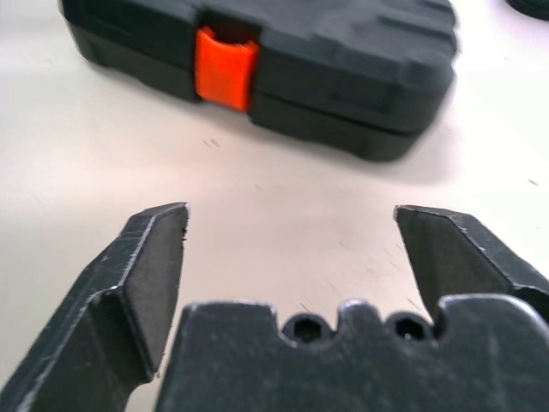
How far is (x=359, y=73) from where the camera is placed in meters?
0.158

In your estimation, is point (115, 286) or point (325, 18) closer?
point (115, 286)

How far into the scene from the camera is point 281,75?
0.550 feet

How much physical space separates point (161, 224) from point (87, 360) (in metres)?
0.032

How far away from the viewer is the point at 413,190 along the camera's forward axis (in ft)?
0.626

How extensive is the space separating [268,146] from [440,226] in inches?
5.07

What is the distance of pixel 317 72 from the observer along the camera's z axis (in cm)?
16.3

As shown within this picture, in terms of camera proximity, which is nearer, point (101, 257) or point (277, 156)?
point (101, 257)

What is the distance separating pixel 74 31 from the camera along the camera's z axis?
0.654ft

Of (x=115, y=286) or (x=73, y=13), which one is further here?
(x=73, y=13)

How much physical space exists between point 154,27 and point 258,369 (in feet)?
0.592

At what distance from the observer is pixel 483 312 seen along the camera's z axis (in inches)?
2.06

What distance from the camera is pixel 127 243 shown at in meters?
0.070

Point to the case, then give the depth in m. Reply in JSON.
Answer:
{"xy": [343, 51], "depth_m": 0.158}

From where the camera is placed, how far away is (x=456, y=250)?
0.074 metres

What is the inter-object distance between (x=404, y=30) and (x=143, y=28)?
137 mm

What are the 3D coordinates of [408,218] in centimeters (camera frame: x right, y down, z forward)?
(3.9, 0.4, 9.8)

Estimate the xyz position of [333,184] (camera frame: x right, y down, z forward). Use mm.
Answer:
(34, -10, 186)
